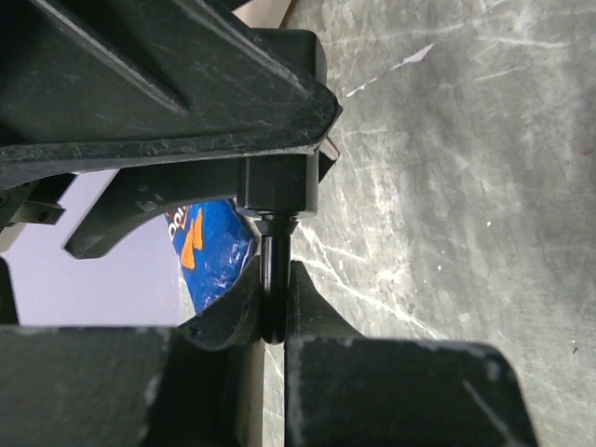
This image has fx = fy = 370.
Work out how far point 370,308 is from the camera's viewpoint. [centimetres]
29.5 centimeters
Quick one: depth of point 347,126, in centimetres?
31.3 centimeters
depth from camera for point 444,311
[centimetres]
24.0 centimeters
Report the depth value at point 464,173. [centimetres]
22.7 centimeters
